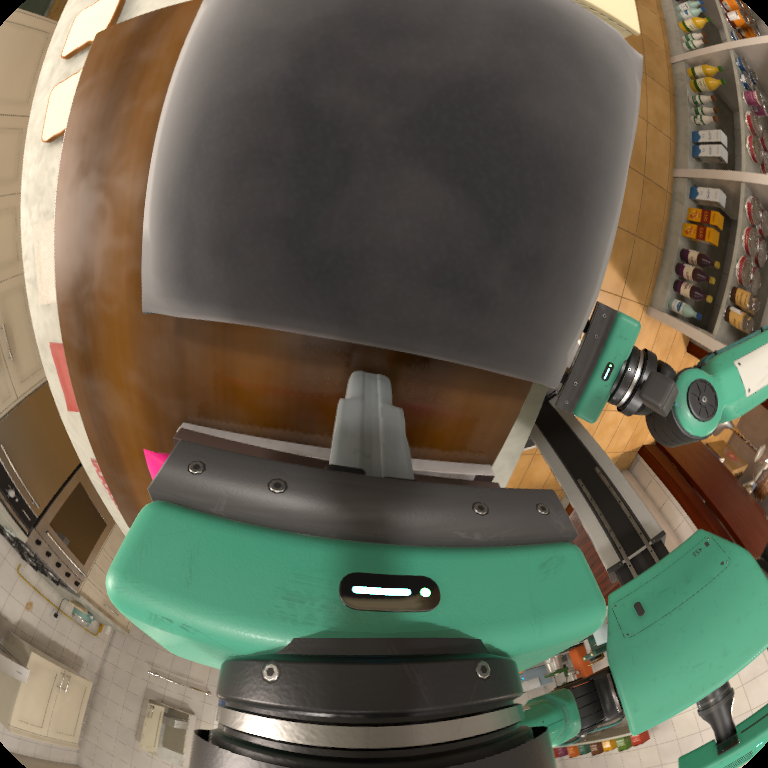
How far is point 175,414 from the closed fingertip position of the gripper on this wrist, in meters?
0.123

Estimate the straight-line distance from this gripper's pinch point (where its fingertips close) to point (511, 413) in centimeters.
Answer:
8.6

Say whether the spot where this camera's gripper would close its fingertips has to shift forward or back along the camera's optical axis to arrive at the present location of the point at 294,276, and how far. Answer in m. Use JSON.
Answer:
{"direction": "back", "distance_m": 0.073}

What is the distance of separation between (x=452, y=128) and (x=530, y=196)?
0.031 metres

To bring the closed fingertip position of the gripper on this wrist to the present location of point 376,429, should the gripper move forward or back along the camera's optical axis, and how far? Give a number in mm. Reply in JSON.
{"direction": "back", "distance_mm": 46}

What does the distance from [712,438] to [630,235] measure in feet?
7.869

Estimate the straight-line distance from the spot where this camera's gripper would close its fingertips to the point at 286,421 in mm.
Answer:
51

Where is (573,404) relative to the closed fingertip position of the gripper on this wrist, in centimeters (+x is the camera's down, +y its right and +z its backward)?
(1.7, 19.4, -10.7)

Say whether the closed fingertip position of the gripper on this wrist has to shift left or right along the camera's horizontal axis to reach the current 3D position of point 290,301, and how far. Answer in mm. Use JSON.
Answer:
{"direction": "left", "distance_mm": 22}

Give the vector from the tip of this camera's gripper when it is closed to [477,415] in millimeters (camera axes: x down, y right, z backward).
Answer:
(15, 62, -11)

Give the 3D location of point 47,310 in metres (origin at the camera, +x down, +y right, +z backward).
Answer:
(-0.118, -0.541, -0.290)

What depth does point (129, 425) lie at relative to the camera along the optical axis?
0.562ft

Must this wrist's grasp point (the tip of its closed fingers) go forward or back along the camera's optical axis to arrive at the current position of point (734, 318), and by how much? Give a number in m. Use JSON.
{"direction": "forward", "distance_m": 0.532}

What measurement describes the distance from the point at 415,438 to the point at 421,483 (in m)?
0.103

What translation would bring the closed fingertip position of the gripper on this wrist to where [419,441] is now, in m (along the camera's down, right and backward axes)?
(0.031, 0.029, -0.018)

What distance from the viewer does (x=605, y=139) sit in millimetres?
67

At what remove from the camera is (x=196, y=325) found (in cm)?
14.3

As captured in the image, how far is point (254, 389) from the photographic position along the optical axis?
16.2 centimetres

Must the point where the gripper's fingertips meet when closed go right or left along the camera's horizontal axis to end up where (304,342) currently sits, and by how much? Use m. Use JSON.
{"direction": "left", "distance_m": 0.030}

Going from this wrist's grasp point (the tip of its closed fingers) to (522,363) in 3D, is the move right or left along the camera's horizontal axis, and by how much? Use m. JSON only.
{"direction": "right", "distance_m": 0.062}
